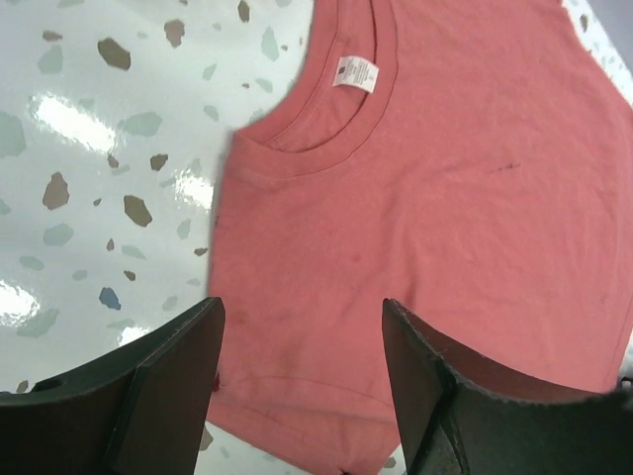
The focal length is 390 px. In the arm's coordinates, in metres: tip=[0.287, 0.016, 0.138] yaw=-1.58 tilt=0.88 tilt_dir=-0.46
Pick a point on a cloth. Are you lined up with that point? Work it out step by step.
Cloth: pixel (462, 192)
Spot straight below the gripper: (218, 263)
Error right in the image ≈ 0.234 m
Error up in the image ≈ 0.055 m
Image right, in the arm's axes = (cos(yaw), sin(yaw)) = (cos(-1.58), sin(-1.58)) = (-0.009, -1.000)
Image up, in the arm's axes = (-sin(yaw), cos(yaw)) = (1.000, -0.009)
Move = error right * image right + error up * image up = 0.234 * (-0.009, -1.000) + 0.055 * (1.000, -0.009) = (0.053, -0.234) m
New position = tip + move = (0.287, 0.016) + (0.053, -0.234) = (0.340, -0.218) m
Distance to move = sqrt(0.053^2 + (-0.234)^2) = 0.240 m
Lined up (within 0.02 m)? 0.240 >= 0.02, so no
